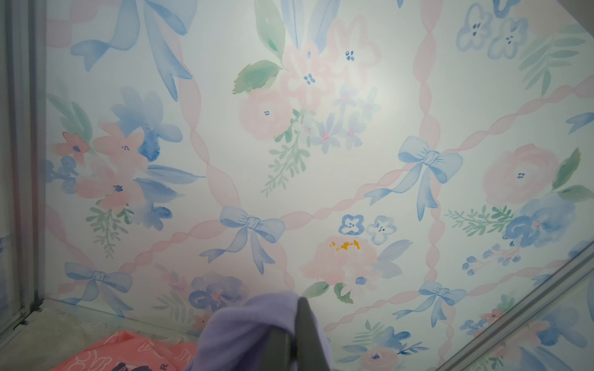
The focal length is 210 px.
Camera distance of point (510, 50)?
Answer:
The depth is 36 cm.
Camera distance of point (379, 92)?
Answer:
The depth is 37 cm.
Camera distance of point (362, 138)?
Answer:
The depth is 40 cm.
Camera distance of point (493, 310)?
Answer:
The depth is 61 cm.
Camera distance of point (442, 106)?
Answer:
The depth is 39 cm.
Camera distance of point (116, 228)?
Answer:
The depth is 44 cm.
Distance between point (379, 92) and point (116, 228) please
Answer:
My estimate is 59 cm.
